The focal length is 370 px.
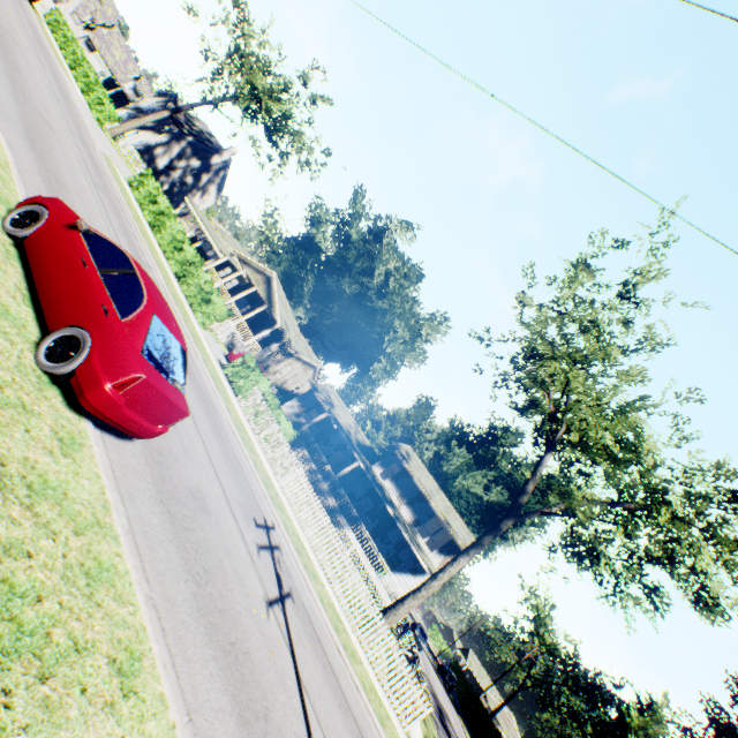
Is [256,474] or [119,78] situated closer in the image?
[256,474]

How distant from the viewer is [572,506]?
1572 centimetres

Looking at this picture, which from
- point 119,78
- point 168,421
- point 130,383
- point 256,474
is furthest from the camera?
point 119,78

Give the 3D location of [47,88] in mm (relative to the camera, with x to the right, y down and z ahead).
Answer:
(-15774, -13792, 18125)

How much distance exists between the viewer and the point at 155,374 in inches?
214

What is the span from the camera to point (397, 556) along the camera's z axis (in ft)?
102

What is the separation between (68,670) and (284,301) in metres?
35.0

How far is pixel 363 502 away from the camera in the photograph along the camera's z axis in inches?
1308

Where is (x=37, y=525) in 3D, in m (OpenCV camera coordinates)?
(-3.20, 1.51, 3.56)

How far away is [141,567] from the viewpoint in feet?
15.9

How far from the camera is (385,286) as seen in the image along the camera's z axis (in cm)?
7194

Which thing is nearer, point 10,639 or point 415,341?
point 10,639

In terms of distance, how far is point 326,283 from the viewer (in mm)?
71500

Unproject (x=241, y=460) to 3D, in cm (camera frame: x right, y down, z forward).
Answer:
(-451, 324, 1305)

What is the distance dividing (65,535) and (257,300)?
1458 inches

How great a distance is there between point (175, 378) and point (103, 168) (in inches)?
849

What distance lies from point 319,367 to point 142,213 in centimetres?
2190

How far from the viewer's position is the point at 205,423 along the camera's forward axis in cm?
1135

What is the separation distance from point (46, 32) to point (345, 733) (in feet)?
173

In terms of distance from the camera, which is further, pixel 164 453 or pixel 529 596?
pixel 529 596

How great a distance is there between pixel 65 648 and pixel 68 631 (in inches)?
5.9

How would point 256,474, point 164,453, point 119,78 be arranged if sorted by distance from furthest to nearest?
point 119,78
point 256,474
point 164,453

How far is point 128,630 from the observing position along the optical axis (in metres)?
3.89
